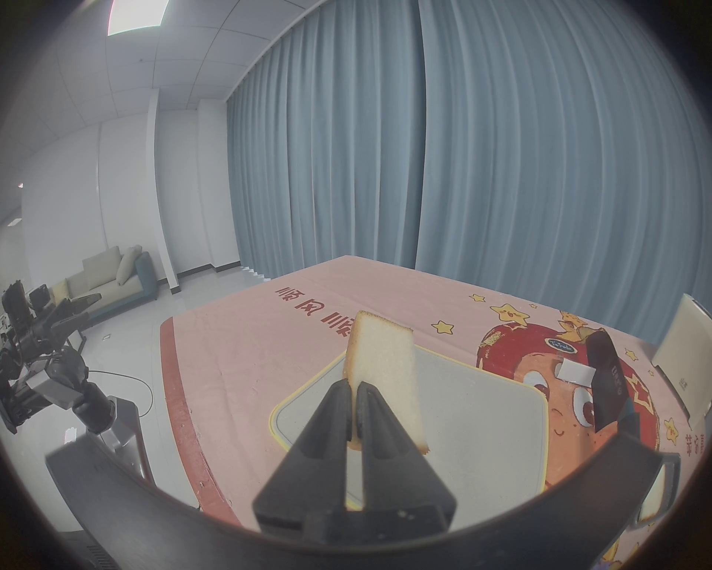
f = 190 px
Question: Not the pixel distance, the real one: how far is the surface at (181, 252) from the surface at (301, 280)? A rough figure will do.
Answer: 345 centimeters

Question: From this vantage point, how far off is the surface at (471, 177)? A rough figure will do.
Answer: 71 centimeters

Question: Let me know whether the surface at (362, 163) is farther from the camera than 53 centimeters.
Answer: yep

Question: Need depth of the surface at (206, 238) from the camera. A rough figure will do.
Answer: 270 centimeters

